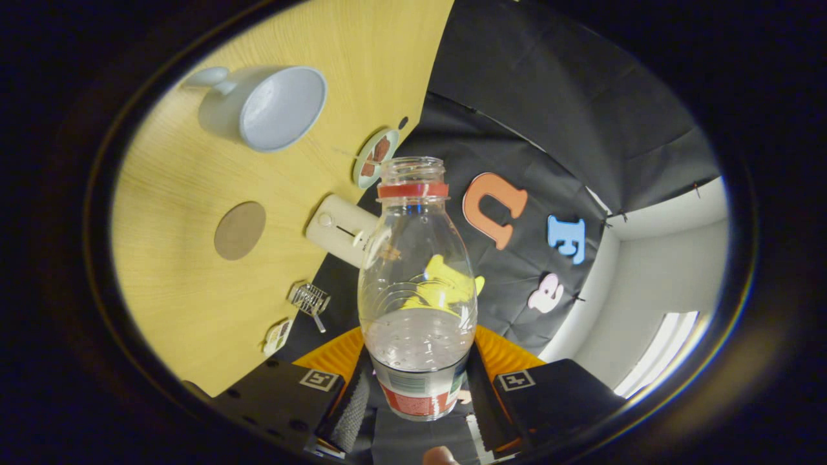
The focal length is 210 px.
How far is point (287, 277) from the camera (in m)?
0.483
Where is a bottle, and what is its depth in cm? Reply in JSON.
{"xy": [417, 286], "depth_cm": 8.8}
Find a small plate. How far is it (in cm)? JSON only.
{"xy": [389, 141], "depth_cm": 54.2}
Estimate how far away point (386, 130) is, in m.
0.486
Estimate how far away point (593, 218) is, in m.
1.103
